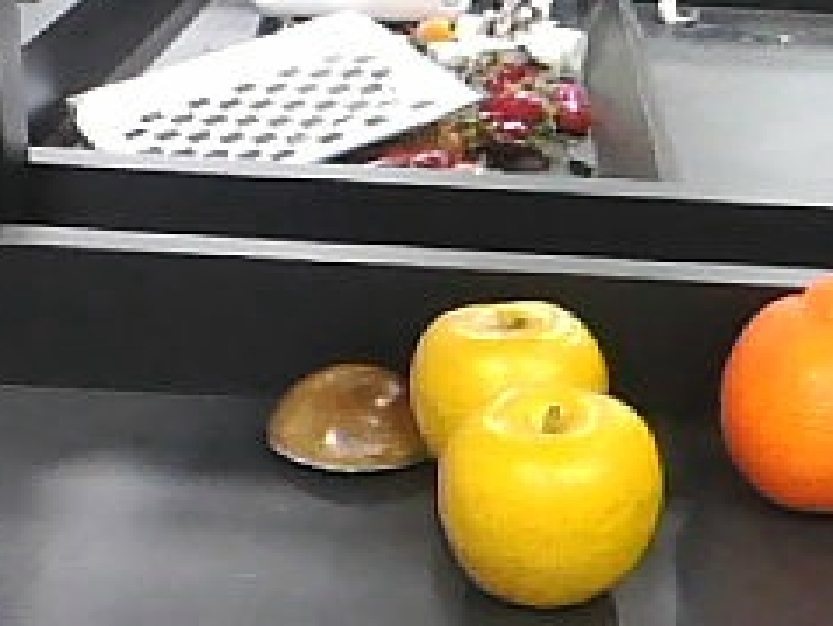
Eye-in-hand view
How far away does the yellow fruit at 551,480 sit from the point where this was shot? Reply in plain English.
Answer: From the viewpoint of this photo, the yellow fruit at 551,480 is 62.0 cm away.
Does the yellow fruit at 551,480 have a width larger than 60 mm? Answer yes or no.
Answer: Yes
